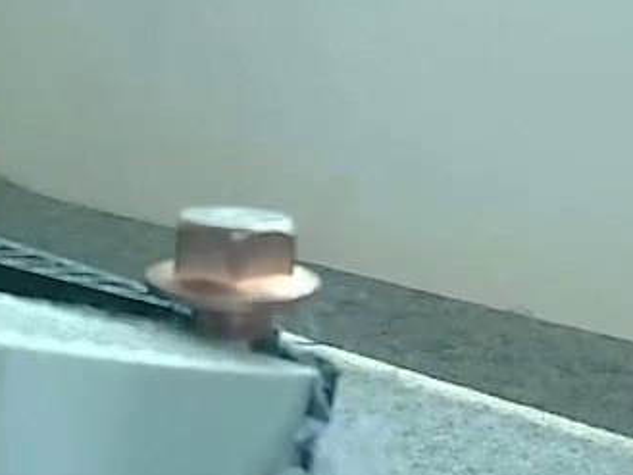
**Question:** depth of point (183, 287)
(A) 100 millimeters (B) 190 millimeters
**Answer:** (A)

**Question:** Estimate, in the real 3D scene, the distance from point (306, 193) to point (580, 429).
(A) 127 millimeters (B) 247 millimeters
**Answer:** (B)

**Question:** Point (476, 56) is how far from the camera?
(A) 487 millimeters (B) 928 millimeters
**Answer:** (A)

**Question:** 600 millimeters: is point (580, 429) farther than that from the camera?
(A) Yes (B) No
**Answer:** (B)

